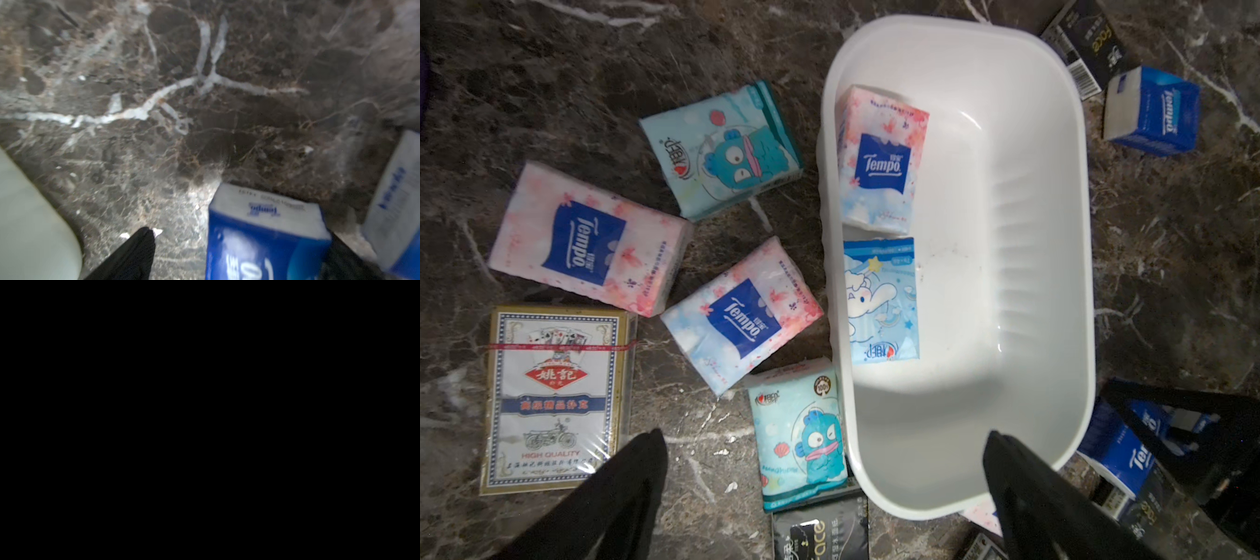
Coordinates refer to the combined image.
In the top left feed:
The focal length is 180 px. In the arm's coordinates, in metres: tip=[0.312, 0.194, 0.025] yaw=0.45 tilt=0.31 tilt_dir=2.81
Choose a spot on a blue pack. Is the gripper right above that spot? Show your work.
Blue pack: pixel (264, 244)
Where the gripper would land: (232, 234)
Gap right in the picture ≈ 0.017 m
Gap up in the picture ≈ 0.012 m (as if seen from straight overhead; perspective puts the point's pixel below the landing spot)
Picture right, in the arm's axes = (cos(yaw), sin(yaw)) = (cos(0.45), sin(0.45)) = (0.900, 0.435)
Picture up, in the arm's axes = (-sin(yaw), cos(yaw)) = (-0.435, 0.900)
Move = gap right × picture right + gap up × picture up = 0.017 × (0.900, 0.435) + 0.012 × (-0.435, 0.900) = (0.010, 0.018) m
Target = tip + move = (0.312, 0.194) + (0.010, 0.018) = (0.322, 0.212) m
Distance to move = √(0.010² + 0.018²) = 0.021 m
Lined up (within 0.02 m)? 0.021 ≥ 0.02, so no
